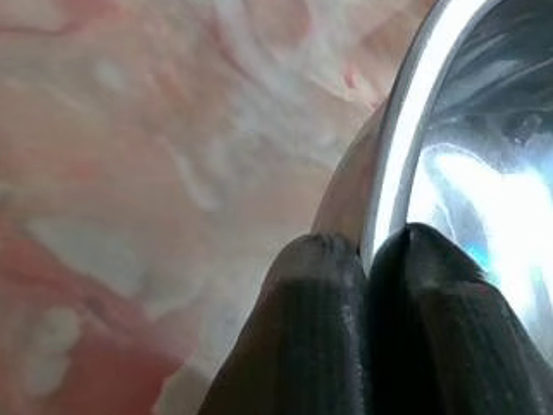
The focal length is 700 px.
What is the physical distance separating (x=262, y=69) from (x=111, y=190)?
11.5cm

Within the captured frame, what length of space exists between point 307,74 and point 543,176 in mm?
152

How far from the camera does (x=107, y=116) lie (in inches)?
8.63

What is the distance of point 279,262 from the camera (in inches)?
3.41

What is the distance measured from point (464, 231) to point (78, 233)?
103 millimetres

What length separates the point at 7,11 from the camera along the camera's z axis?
0.692 ft

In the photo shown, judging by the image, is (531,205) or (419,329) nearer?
(419,329)

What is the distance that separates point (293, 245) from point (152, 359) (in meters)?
0.11

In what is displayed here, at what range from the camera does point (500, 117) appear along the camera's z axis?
18.1cm

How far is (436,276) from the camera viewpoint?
0.08 metres

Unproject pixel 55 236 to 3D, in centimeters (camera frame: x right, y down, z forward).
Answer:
(-5.7, 0.8, 18.4)

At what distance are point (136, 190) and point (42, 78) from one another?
0.139 feet

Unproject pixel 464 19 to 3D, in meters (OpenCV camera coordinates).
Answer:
(0.031, -0.031, 0.112)

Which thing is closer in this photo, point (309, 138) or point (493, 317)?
point (493, 317)

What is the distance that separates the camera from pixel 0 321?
0.531 ft

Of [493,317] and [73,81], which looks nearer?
[493,317]

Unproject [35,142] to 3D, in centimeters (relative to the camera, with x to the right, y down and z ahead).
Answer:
(-6.6, -1.8, 19.4)

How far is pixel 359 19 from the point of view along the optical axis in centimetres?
40.2

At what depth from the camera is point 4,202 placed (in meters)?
0.18

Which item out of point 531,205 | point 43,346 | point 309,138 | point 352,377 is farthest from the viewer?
point 309,138

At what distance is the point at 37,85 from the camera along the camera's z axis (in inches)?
8.07

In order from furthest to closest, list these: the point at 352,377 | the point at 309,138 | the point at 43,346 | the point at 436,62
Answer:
the point at 309,138
the point at 43,346
the point at 436,62
the point at 352,377

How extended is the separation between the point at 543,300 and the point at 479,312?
14.4 cm
